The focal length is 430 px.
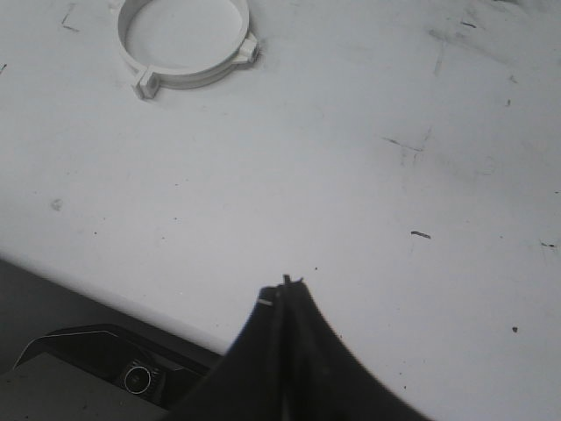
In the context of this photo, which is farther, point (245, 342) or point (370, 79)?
point (370, 79)

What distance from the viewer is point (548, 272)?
332 millimetres

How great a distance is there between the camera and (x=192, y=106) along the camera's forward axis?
0.380 meters

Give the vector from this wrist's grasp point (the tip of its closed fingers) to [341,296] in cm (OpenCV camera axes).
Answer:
(4.5, 4.0, 20.8)

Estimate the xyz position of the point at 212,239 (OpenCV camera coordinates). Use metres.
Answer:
(-0.051, 0.031, 0.338)

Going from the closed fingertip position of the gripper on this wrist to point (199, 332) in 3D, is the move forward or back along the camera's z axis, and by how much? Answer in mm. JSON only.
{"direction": "forward", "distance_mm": 198}

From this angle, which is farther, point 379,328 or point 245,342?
point 379,328

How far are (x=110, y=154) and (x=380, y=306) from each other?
24.9 centimetres

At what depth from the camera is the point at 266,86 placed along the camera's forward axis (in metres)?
0.387

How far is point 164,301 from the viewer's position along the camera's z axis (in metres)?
0.322

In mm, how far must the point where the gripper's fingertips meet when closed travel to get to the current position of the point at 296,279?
214

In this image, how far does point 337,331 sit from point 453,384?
8.6 centimetres

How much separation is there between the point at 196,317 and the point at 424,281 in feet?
0.567

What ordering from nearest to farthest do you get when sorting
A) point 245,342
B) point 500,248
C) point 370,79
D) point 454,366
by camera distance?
point 245,342
point 454,366
point 500,248
point 370,79

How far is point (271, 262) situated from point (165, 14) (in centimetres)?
25.8

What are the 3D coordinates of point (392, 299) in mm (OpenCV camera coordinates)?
(86, 74, 324)

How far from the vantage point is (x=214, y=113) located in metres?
0.377

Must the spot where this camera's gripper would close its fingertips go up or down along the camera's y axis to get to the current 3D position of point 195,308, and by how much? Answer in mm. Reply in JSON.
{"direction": "down", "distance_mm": 48}

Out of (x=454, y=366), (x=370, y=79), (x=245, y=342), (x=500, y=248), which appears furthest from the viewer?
(x=370, y=79)

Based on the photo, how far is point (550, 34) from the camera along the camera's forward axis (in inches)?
16.03

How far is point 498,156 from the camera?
364 mm

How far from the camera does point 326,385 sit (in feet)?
0.229

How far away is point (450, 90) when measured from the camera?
38.6 cm

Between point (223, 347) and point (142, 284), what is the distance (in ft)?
0.254

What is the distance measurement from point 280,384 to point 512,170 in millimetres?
348

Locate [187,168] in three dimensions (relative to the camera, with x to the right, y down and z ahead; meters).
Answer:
(-0.075, -0.026, 0.359)

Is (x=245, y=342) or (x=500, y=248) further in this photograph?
(x=500, y=248)
